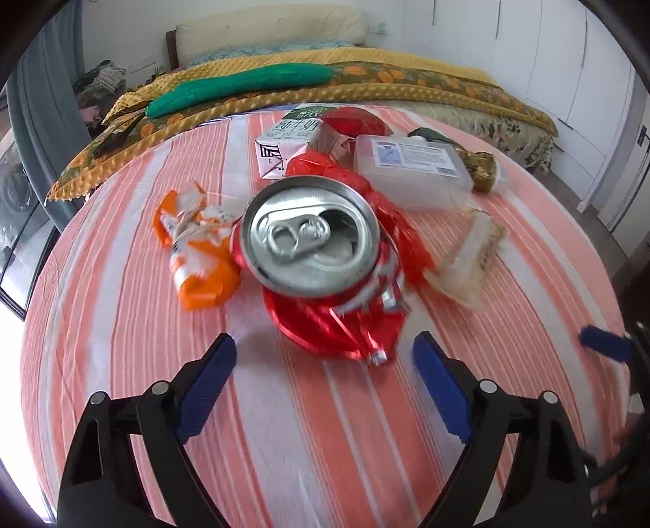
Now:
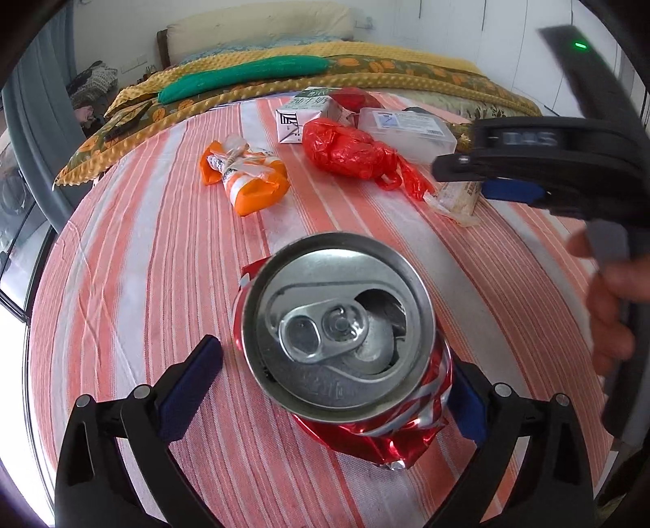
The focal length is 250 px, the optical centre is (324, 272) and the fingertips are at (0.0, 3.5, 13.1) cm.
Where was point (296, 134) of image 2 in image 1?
[280, 168]
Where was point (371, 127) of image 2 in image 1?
[367, 164]
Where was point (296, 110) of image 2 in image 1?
[279, 141]
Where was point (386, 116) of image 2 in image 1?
[387, 148]
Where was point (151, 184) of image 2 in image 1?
[124, 222]
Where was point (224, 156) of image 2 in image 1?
[175, 220]
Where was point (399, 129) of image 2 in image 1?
[401, 168]
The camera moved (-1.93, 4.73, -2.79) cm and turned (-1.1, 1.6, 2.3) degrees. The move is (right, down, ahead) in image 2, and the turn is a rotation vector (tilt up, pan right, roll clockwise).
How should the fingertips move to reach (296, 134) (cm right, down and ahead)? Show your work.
Same point in image 1: (280, 168)
Lens distortion: too large to triangulate
Estimated depth ~ 21.9 cm
Right of the camera ~ -2.7 cm
Down from the camera ~ -13.7 cm
Offset = (right, down, depth) - fingertips = (-2.7, -13.7, 21.9) - (0.0, 3.5, 13.1) = (-2.7, -17.2, 8.8) cm
If I closed now, would that point be between the fingertips? no
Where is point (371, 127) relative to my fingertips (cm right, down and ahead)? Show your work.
Same point in image 1: (367, 164)
Lens distortion: too large to triangulate
Estimated depth ~ 18.9 cm
Right of the camera ~ 4.1 cm
Down from the camera ~ -12.6 cm
Offset = (right, down, depth) - fingertips = (4.1, -12.6, 18.9) - (0.0, 3.5, 13.1) = (4.1, -16.1, 5.8) cm
If I closed now, would that point be between the fingertips? no
